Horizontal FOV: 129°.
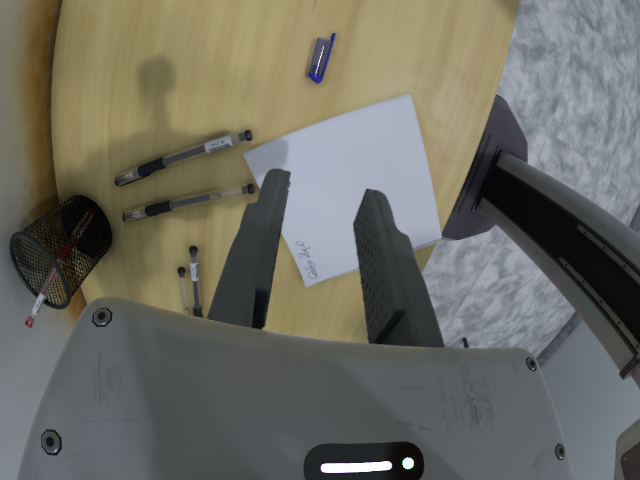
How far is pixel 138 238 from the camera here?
0.882ft

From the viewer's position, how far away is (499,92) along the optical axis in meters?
0.835

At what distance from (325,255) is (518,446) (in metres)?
0.251

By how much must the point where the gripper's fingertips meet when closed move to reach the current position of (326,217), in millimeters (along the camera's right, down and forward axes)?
(4, 6, 119)

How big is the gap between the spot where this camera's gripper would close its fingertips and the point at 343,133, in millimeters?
101

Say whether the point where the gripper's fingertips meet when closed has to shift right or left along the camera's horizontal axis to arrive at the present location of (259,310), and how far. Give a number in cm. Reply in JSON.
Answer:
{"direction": "left", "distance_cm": 1.9}

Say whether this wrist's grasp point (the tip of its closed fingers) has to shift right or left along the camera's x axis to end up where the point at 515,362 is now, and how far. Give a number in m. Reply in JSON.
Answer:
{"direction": "right", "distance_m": 0.045}

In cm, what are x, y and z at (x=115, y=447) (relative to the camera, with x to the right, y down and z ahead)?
(-2.8, 2.9, 2.4)

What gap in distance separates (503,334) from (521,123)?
137.9 centimetres

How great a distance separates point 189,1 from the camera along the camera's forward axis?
15.6 cm

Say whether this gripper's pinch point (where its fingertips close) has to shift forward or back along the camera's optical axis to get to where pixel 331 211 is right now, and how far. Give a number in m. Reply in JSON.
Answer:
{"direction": "forward", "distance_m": 0.116}

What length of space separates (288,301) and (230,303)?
260 millimetres

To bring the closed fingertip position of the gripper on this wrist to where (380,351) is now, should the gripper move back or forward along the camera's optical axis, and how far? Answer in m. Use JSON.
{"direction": "back", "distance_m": 0.094}

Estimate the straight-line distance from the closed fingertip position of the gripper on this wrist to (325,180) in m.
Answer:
0.104

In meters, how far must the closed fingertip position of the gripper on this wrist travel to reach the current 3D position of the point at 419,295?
0.082

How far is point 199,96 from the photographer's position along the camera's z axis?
201 millimetres

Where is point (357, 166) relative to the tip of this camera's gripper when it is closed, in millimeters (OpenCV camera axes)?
(31, -36, 95)

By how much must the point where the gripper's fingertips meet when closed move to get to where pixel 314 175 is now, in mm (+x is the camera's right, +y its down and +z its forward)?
(-7, -29, 98)

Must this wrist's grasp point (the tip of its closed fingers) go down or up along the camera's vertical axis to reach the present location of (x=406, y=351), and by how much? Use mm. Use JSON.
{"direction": "down", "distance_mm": 49}

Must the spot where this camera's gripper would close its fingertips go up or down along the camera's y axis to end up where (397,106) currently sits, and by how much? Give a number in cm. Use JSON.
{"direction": "up", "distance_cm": 8.3}
